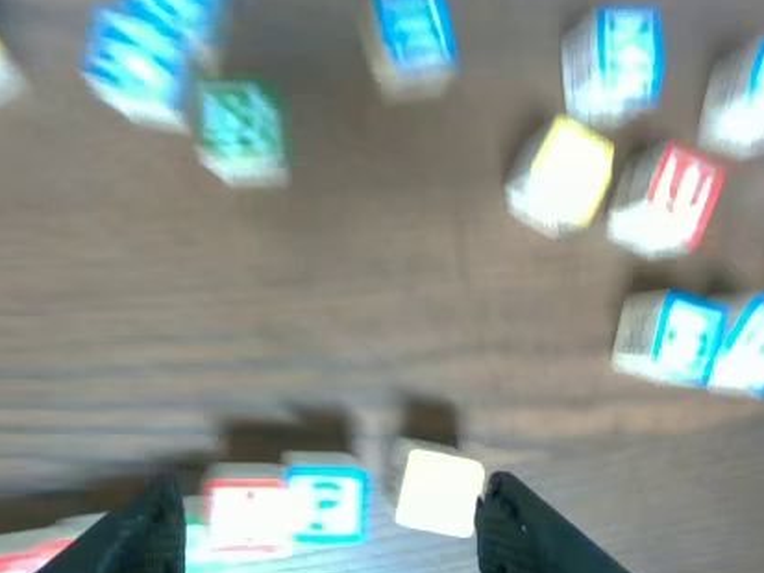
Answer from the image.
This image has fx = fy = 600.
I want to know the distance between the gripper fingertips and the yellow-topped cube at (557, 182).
about 207 millimeters
